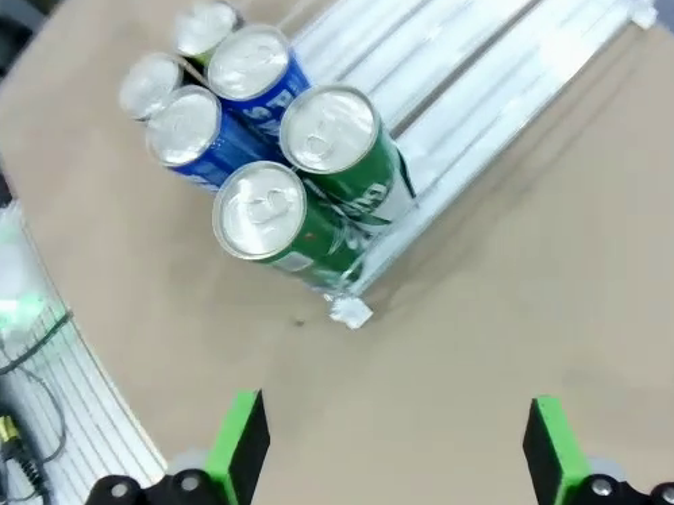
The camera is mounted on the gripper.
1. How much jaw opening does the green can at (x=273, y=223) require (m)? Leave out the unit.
0.044
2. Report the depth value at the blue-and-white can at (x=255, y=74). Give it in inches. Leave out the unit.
10.0
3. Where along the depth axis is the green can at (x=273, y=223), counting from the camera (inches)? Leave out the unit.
9.4
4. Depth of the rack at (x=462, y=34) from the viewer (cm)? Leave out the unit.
37.9
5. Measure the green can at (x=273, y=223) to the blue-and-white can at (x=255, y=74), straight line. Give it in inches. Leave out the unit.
3.6
